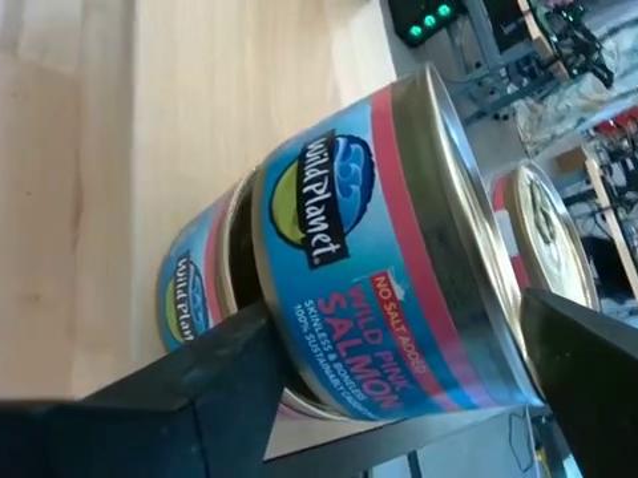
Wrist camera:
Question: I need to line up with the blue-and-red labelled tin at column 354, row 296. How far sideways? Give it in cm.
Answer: left by 1.2

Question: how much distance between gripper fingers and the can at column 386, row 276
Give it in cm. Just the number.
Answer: 2.9

